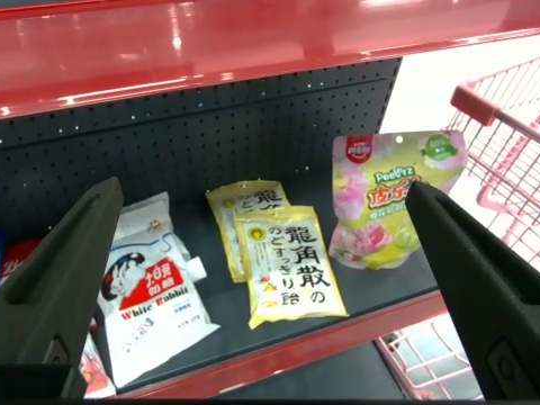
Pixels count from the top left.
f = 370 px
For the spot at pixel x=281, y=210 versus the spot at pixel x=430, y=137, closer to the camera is the spot at pixel x=430, y=137.
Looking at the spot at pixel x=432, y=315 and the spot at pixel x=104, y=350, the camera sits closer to the spot at pixel x=104, y=350.
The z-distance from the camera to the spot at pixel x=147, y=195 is 60 cm.
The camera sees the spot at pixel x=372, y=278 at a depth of 55 cm.
